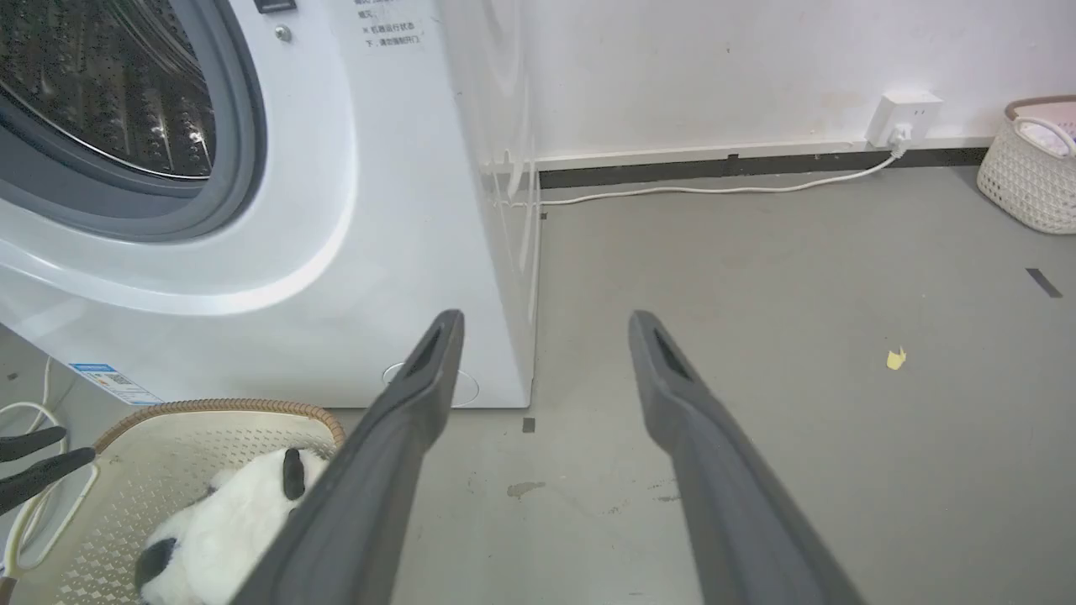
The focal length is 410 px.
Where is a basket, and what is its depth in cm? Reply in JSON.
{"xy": [185, 439], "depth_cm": 46.2}
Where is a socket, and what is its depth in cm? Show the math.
Pixel: (909, 107)
Edge pixels: (877, 108), (926, 131)
Size in the image = sqrt((926 - 877)**2 + (131 - 108)**2) = 54 px
Physical size ~ 10.1 cm
Distance from the camera = focal length * physical size / size in the image = 410 * 10.1 / 54 = 76.7 cm
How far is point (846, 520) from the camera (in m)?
0.427
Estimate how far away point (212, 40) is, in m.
0.235
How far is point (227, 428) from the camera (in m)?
0.453
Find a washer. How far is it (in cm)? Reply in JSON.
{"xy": [271, 177], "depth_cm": 30.7}
